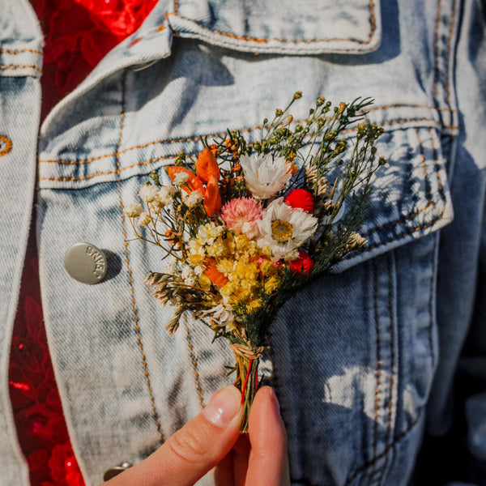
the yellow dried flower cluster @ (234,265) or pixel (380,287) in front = yellow dried flower cluster @ (234,265)
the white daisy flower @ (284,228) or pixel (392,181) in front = white daisy flower @ (284,228)
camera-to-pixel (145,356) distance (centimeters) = 26.3
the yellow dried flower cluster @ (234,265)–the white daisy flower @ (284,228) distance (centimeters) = 2.4
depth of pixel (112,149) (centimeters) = 27.0
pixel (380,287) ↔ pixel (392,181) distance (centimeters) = 5.5
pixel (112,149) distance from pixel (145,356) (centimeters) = 10.5
